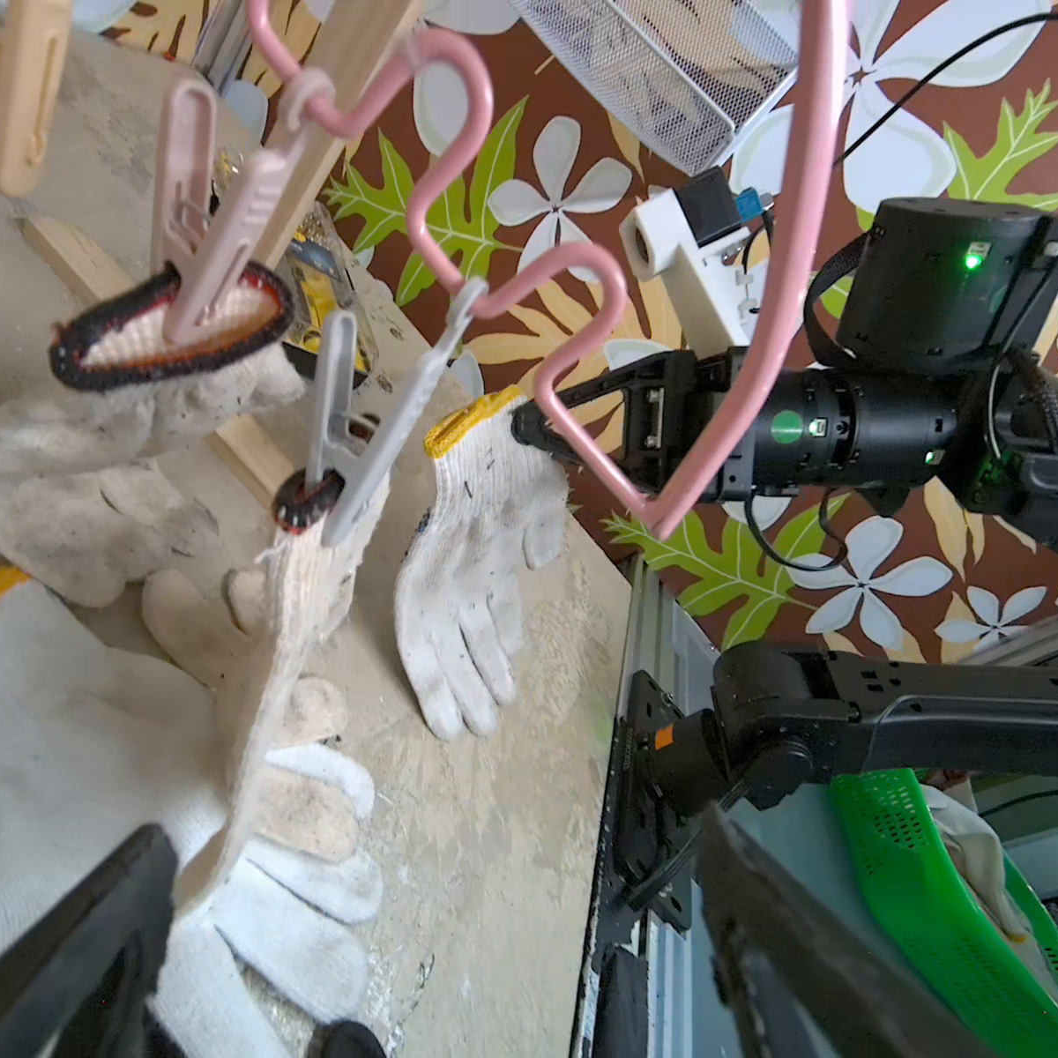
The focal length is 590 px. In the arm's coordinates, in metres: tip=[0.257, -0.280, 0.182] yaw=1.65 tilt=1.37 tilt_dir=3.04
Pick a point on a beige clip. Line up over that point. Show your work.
Beige clip: pixel (0, 82)
Where the gripper would land: (84, 1032)
Offset right in the picture ≈ -0.126 m
Offset up in the picture ≈ 0.120 m
Picture right, in the arm's axes = (cos(yaw), sin(yaw)) = (cos(1.65), sin(1.65)) = (-0.079, 0.997)
Picture up, in the arm's axes = (-sin(yaw), cos(yaw)) = (-0.997, -0.079)
Move = offset right * picture right + offset up * picture up = -0.126 * (-0.079, 0.997) + 0.120 * (-0.997, -0.079) = (-0.110, -0.135) m
Goal = tip + move = (0.257, -0.280) + (-0.110, -0.135) = (0.147, -0.415) m
Length of the move = sqrt((-0.110)^2 + (-0.135)^2) = 0.174 m
Already lined up (within 0.02 m)? 0.174 >= 0.02, so no
